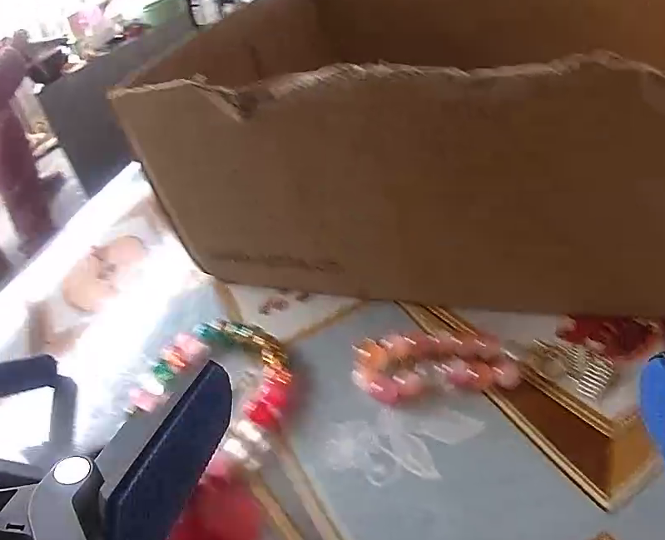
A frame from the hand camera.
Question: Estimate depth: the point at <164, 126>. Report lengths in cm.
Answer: 20.8cm.

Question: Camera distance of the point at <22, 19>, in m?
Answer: 2.012m.

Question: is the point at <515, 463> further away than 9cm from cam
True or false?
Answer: True.

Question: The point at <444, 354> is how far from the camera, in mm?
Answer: 198mm.

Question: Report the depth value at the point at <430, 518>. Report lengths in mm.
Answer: 156mm.

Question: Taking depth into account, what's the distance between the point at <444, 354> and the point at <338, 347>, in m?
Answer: 0.049m.

